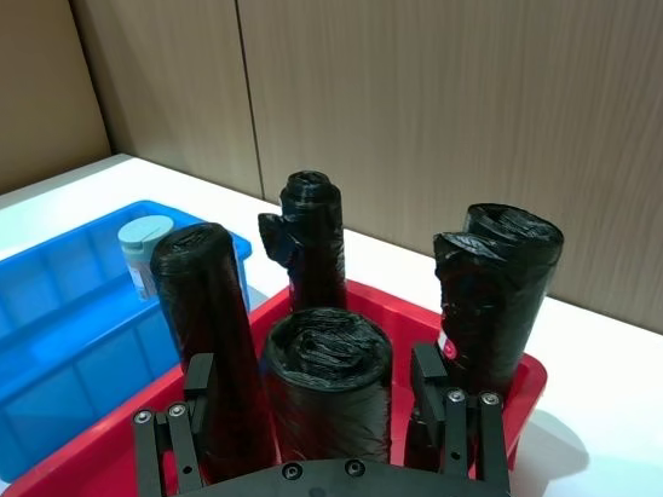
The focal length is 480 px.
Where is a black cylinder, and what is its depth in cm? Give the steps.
Pixel: (327, 357)
Opposite edges: (265, 383), (389, 385)
Apparent span = sqrt((389 - 265)^2 + (385 - 383)^2) = 124 px
True span ≈ 4.3 cm
Distance from the camera = focal length * true span / apparent span = 480 * 4.3 / 124 = 16.6 cm
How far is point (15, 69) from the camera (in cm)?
75.0
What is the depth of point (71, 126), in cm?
84.0
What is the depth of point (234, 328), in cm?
24.5
